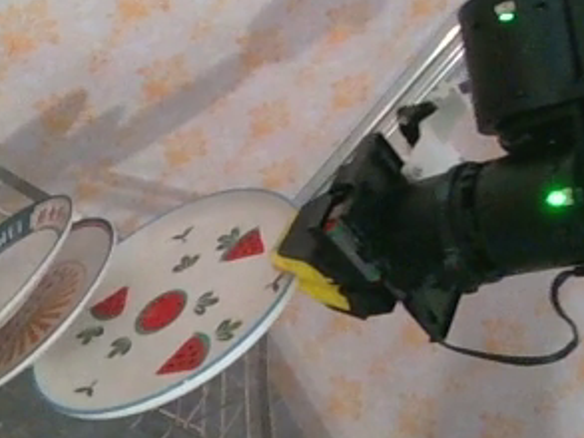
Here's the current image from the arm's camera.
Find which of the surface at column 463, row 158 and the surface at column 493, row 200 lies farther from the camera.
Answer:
surface at column 463, row 158
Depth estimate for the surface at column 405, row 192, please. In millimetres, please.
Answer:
400
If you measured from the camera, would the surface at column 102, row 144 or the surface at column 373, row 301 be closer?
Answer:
surface at column 373, row 301
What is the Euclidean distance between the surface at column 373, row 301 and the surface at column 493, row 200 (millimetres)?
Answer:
91
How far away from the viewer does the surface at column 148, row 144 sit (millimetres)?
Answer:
752
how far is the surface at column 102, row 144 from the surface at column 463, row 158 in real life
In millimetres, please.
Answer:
388
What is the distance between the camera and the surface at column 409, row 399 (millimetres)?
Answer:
838
